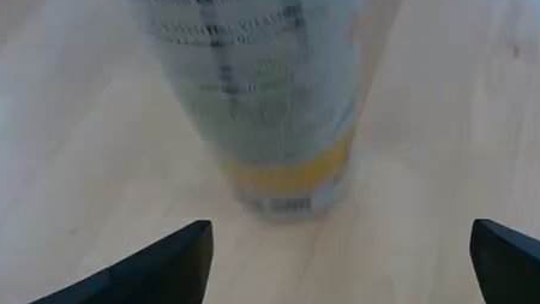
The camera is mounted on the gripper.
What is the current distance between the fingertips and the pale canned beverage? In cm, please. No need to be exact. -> Roughly 6cm
